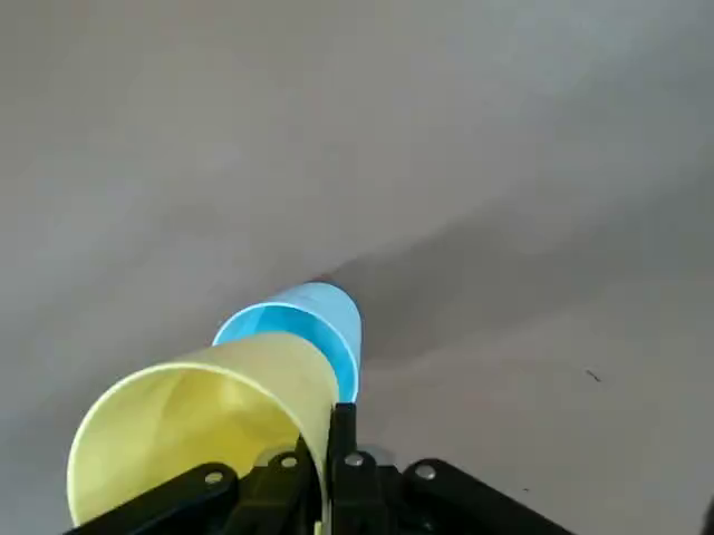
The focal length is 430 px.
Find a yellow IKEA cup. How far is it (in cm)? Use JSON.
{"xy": [231, 401], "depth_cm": 18.5}
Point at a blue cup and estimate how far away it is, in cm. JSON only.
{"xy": [316, 311], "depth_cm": 21.6}
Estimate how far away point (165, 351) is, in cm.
31.9
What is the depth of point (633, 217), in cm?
25.3
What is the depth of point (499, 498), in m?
0.093
